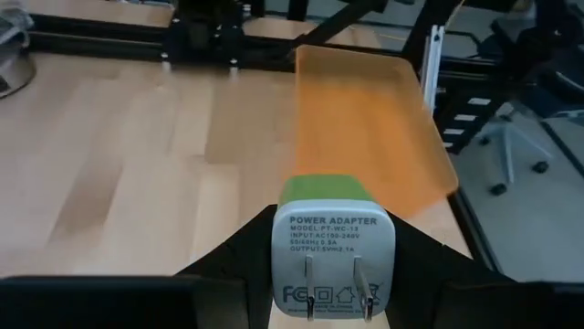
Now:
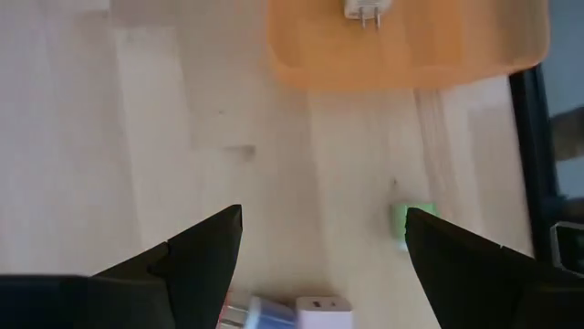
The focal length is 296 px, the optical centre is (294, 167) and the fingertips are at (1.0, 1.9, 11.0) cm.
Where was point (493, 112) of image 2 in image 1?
[448, 233]
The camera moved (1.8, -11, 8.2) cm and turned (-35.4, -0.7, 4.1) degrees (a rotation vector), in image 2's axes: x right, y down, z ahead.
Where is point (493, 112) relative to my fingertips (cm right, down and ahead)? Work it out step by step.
In image 1: (448, 233)
Lens distortion: small
Corrected for the turn = (448, 233) rotated by (35.4, 0.7, -4.1) degrees = (462, 29)
Parallax in y = 29 - 112 = -83 px
Pixels from centre = 29 - 167 = -138 px
Depth = (focal length * move down - pixels from centre * move ahead) / parallax = (296 * (-11) - (-138) * 8.2) / (-83) = (-3256 - (-1131.6)) / (-83) = -2124.4 / (-83) = 25.6 cm
Right of the camera = (x - centre x) * depth / focal length = (493 - 294) * 25.6 / 296 = 17.2 cm
Down from the camera = (y - centre y) * depth / focal length = (112 - 167) * 25.6 / 296 = -4.8 cm
Offset = (right, down, depth) - fingertips = (17.2, -4.8, 25.6) - (1.0, 1.9, 11.0) = (16.2, -6.7, 14.6) cm
Between the fingers? no
